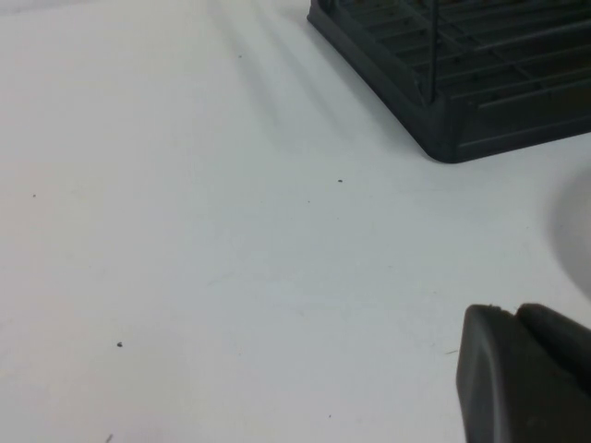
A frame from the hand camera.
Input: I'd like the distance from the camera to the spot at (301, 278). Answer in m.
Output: 0.324 meters
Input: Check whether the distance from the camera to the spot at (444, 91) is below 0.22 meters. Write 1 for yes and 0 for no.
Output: 0
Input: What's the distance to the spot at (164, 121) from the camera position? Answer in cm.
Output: 48.6 centimeters
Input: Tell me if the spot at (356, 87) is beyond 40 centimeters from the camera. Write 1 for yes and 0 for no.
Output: 1
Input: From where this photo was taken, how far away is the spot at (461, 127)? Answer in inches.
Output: 15.1 inches
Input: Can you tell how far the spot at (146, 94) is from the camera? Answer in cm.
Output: 52.8 centimeters
